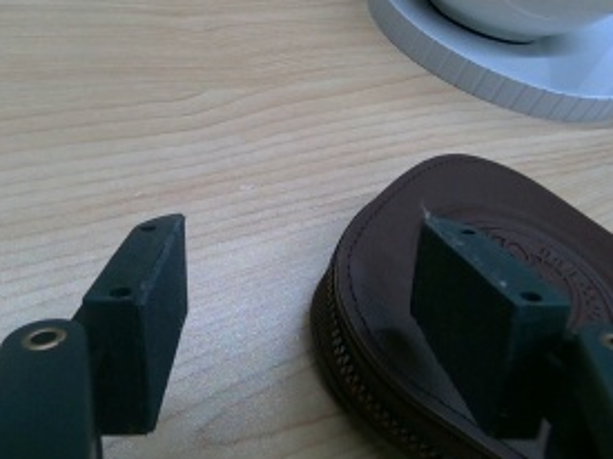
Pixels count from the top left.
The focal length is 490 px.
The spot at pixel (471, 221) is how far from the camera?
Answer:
14.7 cm
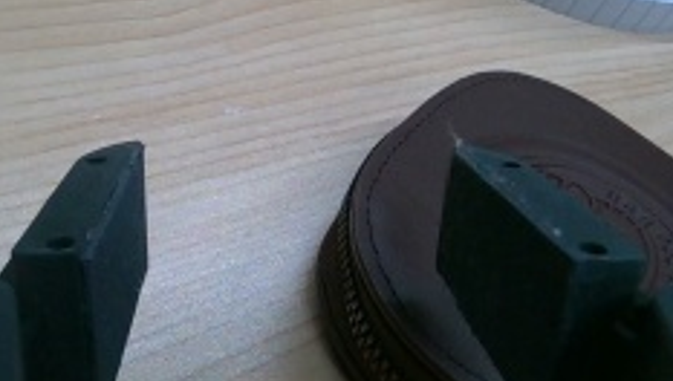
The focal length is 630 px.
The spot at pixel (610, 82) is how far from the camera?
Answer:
24.7 cm
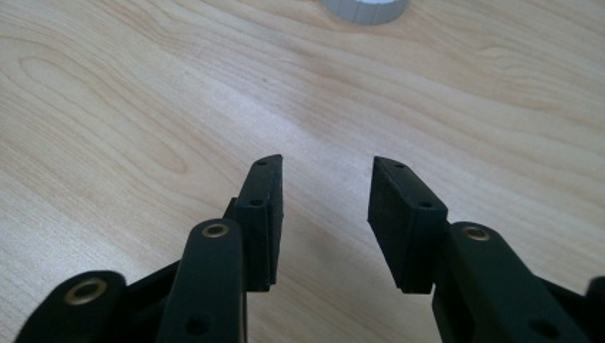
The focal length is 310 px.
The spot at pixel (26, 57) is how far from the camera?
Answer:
15.5 cm
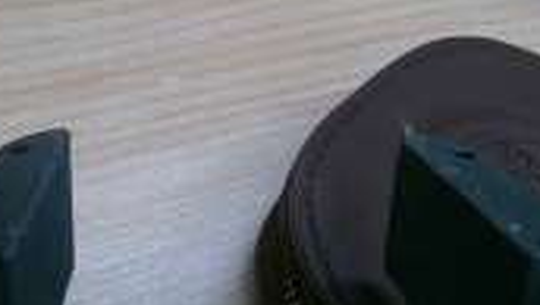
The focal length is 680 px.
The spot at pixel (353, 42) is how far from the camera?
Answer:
20.6 cm
